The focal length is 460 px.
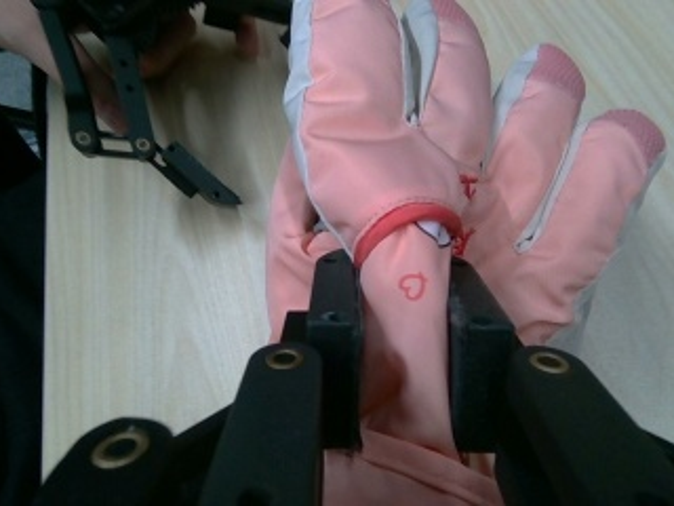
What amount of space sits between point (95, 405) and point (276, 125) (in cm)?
15.9

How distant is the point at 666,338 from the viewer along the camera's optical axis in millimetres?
164

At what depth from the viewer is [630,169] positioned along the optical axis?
9.8 cm

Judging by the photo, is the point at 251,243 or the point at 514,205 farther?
the point at 251,243

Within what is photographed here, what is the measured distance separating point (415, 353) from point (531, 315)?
3.6 cm

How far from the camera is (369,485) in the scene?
0.08 metres

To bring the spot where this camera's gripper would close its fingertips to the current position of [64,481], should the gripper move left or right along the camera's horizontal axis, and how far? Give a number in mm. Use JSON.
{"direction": "left", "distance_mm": 40}

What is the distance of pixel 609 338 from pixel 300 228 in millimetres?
125

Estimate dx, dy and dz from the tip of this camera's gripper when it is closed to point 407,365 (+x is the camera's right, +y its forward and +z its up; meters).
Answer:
(0.002, -0.030, -0.014)

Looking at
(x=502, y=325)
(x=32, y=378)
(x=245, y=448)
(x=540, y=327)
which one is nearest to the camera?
(x=245, y=448)

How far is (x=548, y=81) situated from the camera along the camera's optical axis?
116 millimetres

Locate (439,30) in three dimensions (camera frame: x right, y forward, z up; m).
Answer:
(0.024, 0.109, 0.053)

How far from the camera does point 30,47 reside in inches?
8.23

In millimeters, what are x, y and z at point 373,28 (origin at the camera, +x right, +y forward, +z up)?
(9, 104, 51)

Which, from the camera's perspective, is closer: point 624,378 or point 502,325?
point 502,325

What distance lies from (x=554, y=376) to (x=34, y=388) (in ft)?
1.03

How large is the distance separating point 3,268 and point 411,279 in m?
0.34

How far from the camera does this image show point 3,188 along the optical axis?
0.45 meters

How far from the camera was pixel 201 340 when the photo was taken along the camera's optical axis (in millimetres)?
202

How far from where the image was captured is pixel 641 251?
0.582ft

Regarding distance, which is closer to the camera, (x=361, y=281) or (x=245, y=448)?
(x=245, y=448)

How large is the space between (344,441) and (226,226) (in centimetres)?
16.4

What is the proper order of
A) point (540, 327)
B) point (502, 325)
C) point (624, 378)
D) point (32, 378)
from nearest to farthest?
point (502, 325) < point (540, 327) < point (624, 378) < point (32, 378)

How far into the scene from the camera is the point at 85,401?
0.20 metres

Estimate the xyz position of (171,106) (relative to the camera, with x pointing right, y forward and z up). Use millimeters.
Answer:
(-96, 267, 85)

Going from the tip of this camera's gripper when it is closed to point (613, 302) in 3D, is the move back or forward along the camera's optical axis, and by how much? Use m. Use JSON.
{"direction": "forward", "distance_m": 0.060}

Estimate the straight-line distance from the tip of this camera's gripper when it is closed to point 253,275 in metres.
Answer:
0.11
